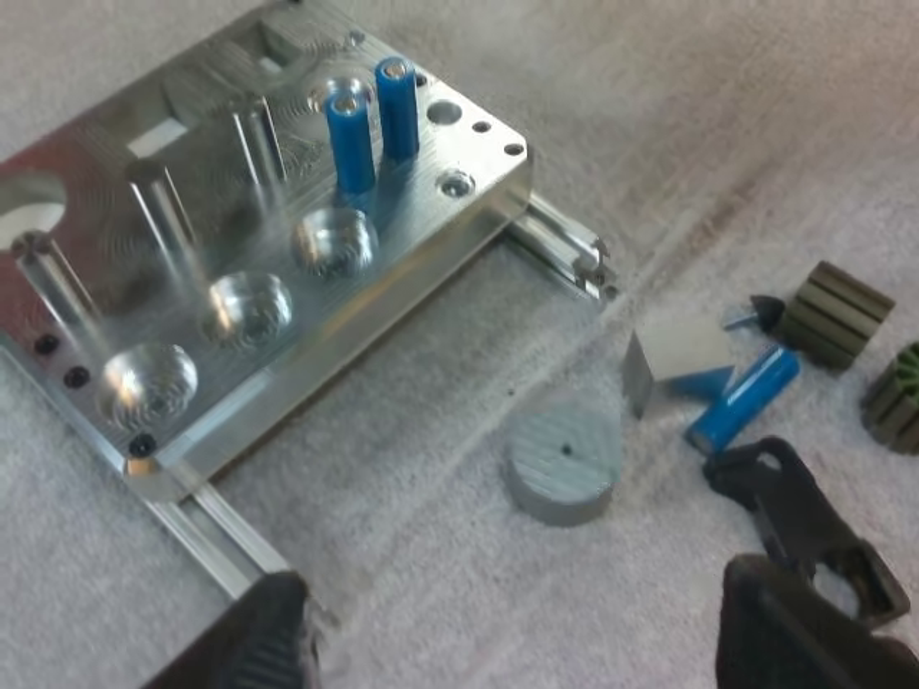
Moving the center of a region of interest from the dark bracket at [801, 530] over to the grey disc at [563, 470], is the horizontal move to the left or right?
left

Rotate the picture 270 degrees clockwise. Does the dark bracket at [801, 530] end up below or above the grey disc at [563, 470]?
above

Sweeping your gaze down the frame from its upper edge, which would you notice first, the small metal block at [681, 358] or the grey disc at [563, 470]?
the small metal block

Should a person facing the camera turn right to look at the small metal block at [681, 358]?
no

